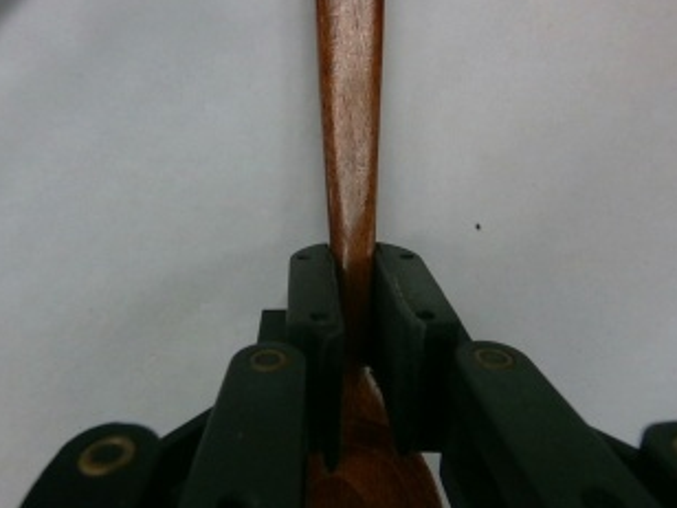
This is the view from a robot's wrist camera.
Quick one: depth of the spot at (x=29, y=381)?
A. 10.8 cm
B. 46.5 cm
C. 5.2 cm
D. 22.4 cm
A. 10.8 cm
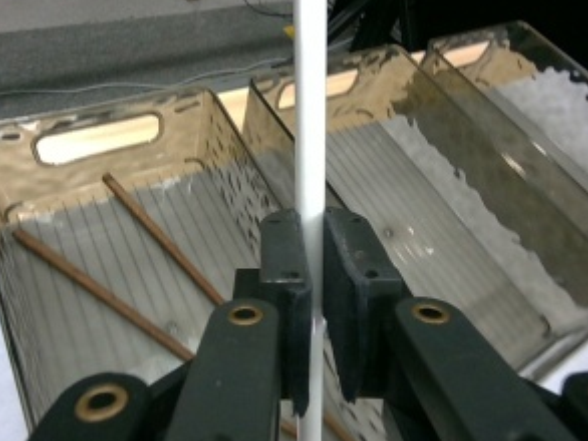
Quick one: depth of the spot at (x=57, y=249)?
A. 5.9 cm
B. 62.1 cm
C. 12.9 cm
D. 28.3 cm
D. 28.3 cm
